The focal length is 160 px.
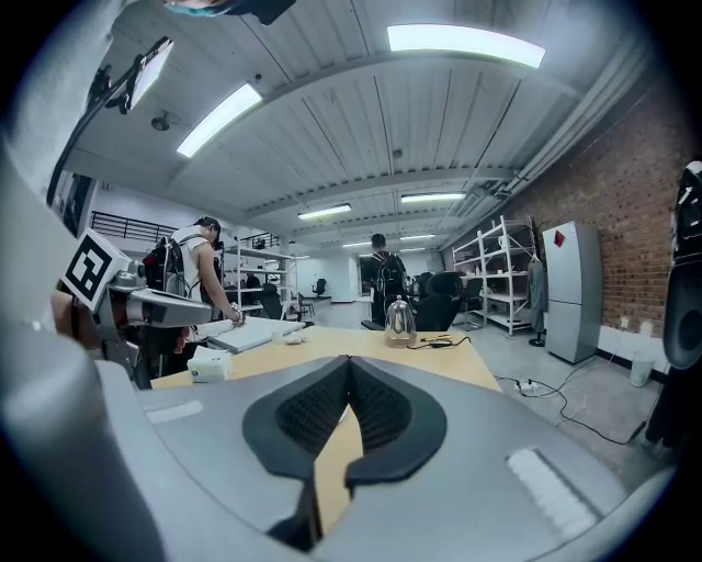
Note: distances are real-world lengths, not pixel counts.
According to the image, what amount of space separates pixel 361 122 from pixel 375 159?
0.72m

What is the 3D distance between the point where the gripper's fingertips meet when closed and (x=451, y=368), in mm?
567

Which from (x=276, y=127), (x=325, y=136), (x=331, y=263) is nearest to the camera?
(x=276, y=127)

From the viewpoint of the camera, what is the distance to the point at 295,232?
498.9 centimetres

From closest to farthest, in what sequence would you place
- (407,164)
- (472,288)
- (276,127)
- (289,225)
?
(276,127) → (407,164) → (472,288) → (289,225)

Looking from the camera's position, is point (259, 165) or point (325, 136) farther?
point (259, 165)

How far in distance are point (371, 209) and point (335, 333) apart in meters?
3.64

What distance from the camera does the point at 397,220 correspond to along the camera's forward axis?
4.27m

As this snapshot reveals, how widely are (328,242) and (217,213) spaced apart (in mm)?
3291

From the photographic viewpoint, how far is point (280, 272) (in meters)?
4.00

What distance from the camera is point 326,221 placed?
4.61m

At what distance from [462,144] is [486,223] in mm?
2540

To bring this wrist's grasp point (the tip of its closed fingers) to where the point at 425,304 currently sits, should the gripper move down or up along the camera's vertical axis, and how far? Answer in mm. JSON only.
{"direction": "down", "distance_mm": 112}

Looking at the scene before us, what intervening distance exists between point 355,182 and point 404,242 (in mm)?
2854

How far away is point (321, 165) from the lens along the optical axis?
7.388 feet

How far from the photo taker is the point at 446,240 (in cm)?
463.8

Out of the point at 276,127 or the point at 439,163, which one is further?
the point at 439,163

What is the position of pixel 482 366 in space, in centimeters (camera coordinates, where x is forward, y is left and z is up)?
(43.6, -43.9, -30.7)

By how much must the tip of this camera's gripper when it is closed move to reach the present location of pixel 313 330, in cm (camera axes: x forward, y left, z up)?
(94.3, 25.4, -31.3)

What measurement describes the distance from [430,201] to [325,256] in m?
3.62

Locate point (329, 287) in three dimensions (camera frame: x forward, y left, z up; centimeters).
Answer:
(550.7, 77.4, -38.3)

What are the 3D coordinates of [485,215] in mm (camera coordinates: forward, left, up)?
(3354, -3310, 1495)

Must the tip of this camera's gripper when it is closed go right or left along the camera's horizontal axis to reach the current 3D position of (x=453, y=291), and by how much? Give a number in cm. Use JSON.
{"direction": "right", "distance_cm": 65.3}

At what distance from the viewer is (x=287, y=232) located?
190.51 inches

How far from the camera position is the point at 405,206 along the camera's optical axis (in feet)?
12.64

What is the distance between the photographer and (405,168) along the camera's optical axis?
7.858 ft

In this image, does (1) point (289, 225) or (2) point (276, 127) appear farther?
(1) point (289, 225)
